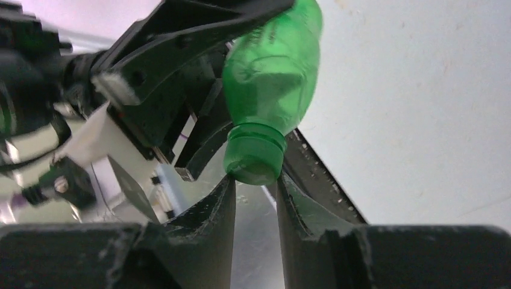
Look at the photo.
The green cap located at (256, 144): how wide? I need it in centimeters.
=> 2.9 centimeters
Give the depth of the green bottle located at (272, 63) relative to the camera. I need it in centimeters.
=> 14.3 centimeters
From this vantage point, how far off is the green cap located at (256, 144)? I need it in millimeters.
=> 126 millimeters
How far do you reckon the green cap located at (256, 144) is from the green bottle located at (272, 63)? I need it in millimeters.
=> 48 millimeters
